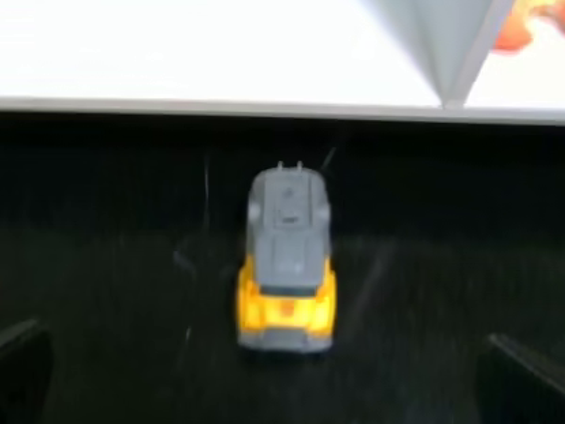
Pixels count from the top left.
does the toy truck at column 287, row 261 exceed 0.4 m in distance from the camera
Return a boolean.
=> false
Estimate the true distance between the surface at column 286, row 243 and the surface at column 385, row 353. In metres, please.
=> 0.106
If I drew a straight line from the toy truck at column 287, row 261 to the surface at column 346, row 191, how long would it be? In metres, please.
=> 0.139
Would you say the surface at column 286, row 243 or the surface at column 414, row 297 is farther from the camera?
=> surface at column 414, row 297
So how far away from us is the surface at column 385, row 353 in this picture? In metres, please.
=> 0.289
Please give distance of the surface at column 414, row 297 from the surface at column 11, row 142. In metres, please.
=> 0.362
